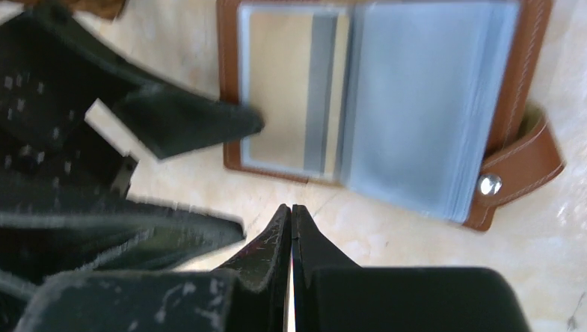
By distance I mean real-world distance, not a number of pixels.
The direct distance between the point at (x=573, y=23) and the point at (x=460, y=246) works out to 4 inches.
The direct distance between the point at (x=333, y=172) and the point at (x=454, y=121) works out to 3 inches.
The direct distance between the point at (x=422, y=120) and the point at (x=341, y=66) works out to 2 inches.
